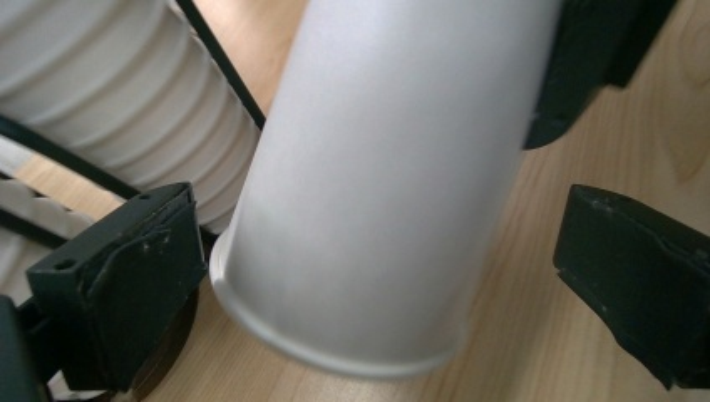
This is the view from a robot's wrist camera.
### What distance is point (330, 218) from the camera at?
approx. 7.8 centimetres

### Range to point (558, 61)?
approx. 7.7 centimetres

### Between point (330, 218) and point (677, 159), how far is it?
approx. 17.8 centimetres

